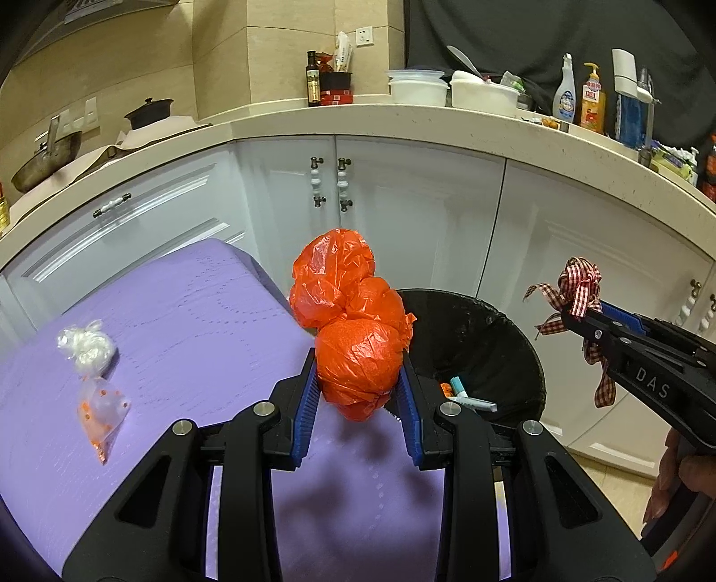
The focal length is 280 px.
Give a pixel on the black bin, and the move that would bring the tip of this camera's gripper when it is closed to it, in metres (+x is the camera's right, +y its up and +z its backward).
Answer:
(515, 331), offset (0.204, -0.020, -0.185)

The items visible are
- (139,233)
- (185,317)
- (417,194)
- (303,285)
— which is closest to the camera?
(303,285)

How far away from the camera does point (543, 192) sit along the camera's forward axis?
1.076ft

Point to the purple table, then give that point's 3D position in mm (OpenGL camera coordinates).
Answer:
[188, 323], at (-171, -33, -238)

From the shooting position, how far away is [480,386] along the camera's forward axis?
14.58 inches

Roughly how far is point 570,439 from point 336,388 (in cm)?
78.1

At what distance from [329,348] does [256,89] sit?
0.989 meters

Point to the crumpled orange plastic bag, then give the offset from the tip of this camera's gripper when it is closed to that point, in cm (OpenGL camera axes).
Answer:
(354, 331), offset (-0.2, 1.8, 2.1)

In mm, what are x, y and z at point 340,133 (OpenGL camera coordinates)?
(-36, 299, -468)

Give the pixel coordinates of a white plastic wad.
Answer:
(87, 347)

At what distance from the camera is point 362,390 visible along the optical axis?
0.102m

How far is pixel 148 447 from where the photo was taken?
0.133 meters

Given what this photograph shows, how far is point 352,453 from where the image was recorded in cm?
14.9

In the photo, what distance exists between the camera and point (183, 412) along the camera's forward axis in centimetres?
16.1

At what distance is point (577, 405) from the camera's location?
1.430 ft

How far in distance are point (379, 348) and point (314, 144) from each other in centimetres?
56.5

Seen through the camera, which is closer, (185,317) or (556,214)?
(185,317)

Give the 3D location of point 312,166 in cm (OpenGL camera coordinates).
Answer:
(-10.0, 26.4, -54.5)

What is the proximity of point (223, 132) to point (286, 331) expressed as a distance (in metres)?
0.720

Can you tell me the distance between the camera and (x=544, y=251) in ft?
1.226

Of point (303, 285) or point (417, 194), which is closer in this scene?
point (303, 285)
